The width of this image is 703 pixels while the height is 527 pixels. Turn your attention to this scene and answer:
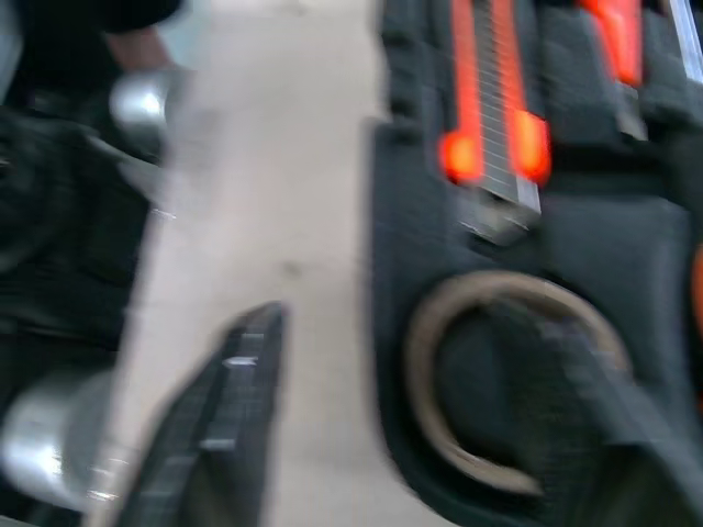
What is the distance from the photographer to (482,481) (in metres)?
0.10

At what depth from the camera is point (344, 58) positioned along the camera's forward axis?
173 millimetres

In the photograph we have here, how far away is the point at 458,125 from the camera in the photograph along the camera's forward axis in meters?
0.13

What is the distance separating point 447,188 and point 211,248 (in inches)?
3.30

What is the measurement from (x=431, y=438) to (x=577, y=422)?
1.64 inches

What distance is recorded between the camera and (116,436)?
13.6 centimetres

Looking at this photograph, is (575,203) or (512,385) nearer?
(512,385)

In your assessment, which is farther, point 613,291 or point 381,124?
point 381,124

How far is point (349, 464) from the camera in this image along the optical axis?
117 mm

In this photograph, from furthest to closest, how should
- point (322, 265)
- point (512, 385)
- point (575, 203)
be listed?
point (322, 265) → point (575, 203) → point (512, 385)

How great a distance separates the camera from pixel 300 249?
14.7 centimetres

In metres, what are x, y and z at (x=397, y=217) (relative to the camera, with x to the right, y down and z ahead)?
(0.015, -0.013, 0.123)

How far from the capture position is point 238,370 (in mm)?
72

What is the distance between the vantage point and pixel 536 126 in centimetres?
13.0

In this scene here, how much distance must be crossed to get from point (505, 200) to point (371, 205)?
3.8 cm

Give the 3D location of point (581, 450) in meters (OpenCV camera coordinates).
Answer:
(0.036, 0.029, 0.066)

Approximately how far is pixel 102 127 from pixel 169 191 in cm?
20.0

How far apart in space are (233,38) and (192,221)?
88mm

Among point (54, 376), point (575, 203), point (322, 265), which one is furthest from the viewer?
point (54, 376)

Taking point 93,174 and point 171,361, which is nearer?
point 171,361

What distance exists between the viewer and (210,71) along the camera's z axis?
0.603 feet

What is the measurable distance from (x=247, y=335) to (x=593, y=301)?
0.09 m

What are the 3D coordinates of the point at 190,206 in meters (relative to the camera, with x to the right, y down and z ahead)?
(-0.058, -0.021, 0.162)
